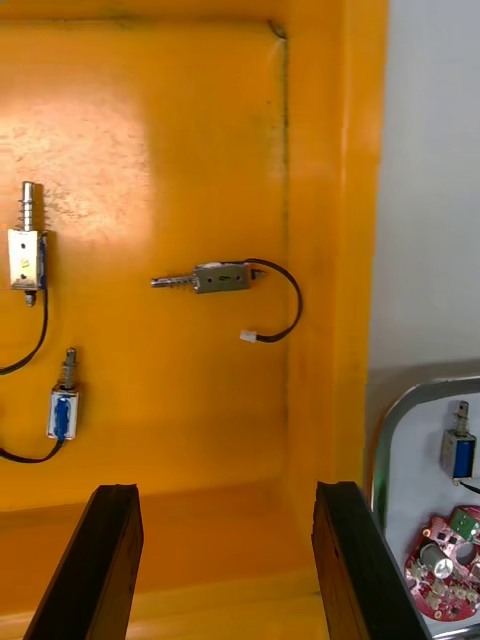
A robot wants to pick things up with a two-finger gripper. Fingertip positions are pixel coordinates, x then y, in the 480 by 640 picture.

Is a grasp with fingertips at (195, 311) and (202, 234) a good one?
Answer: Yes

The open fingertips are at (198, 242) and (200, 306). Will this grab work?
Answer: Yes

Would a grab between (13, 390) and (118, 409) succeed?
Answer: Yes

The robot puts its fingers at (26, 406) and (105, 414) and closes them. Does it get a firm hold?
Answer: Yes

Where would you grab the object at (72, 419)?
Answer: [[31, 401], [101, 416]]

